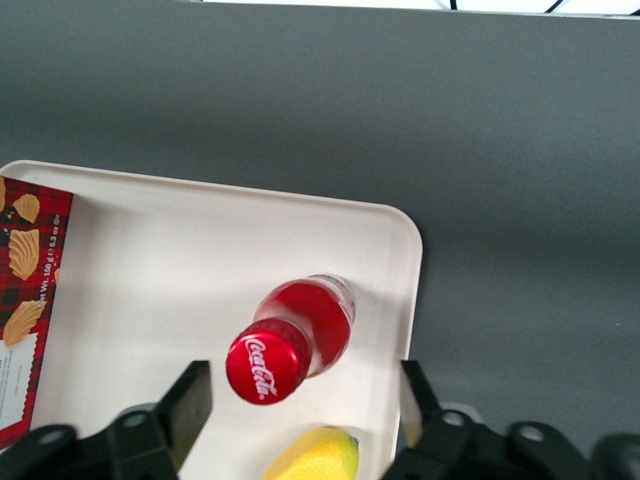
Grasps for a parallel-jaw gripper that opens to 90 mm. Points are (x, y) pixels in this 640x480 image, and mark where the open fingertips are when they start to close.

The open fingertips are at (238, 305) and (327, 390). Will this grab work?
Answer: Yes

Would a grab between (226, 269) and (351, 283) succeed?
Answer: No

